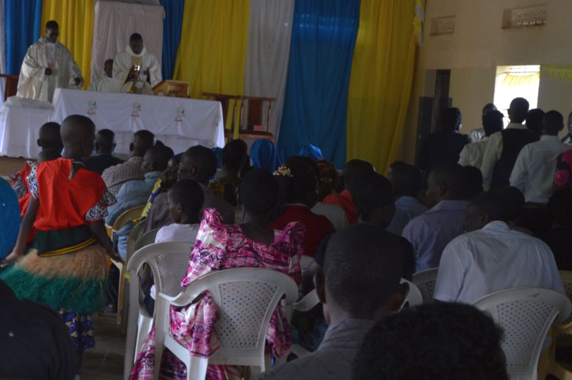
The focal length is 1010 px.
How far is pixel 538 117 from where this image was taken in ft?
26.0

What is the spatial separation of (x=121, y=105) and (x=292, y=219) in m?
6.95

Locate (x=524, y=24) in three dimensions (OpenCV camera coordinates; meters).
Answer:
(2.97, -2.08, 12.99)

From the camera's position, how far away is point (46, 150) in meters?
5.35

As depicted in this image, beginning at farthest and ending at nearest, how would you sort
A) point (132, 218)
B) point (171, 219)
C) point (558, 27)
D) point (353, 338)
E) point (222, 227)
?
point (558, 27)
point (132, 218)
point (171, 219)
point (222, 227)
point (353, 338)

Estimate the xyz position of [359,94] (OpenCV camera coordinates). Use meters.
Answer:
(1.16, -1.51, 16.20)

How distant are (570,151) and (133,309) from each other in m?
3.12

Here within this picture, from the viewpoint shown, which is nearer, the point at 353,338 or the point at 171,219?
the point at 353,338

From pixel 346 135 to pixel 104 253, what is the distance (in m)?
11.9

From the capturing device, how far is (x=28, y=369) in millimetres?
1925

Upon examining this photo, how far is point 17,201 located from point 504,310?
2443 mm

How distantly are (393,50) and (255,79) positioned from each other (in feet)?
7.48

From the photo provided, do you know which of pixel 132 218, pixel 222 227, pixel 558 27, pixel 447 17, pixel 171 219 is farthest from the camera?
pixel 447 17

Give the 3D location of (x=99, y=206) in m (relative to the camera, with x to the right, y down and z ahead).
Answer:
(-0.82, 0.07, 4.41)

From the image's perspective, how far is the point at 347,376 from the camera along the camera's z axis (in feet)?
6.53

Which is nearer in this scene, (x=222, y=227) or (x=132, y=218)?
(x=222, y=227)

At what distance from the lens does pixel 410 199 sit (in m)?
5.82

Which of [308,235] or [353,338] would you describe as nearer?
[353,338]

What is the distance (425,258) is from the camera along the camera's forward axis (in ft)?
15.9

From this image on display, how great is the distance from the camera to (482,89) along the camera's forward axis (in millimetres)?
13892

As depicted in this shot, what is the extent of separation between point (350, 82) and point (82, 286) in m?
12.2

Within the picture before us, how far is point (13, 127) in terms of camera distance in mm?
10943

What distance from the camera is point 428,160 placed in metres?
8.79
